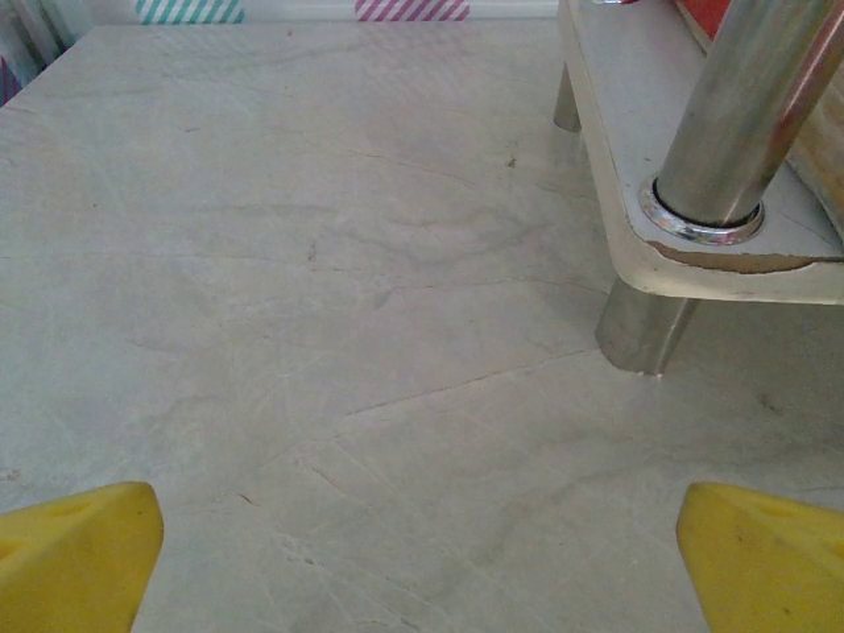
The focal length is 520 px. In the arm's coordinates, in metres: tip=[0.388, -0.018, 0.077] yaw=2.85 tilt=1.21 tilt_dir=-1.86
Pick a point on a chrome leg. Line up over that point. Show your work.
Chrome leg: pixel (720, 106)
Going straight down, the gripper lands at: (420, 603)
Error right in the image ≈ 0.067 m
Error up in the image ≈ 0.072 m
Image right, in the arm's axes = (cos(yaw), sin(yaw)) = (cos(2.85), sin(2.85)) = (-0.958, 0.287)
Image up, in the arm's axes = (-sin(yaw), cos(yaw)) = (-0.287, -0.958)
Move = error right × image right + error up × image up = 0.067 × (-0.958, 0.287) + 0.072 × (-0.287, -0.958) = (-0.085, -0.050) m
Goal = tip + move = (0.388, -0.018) + (-0.085, -0.050) = (0.303, -0.068) m
Distance to move = √((-0.085)² + (-0.050)²) = 0.099 m
Already lined up (within 0.02 m)? 0.099 ≥ 0.02, so no
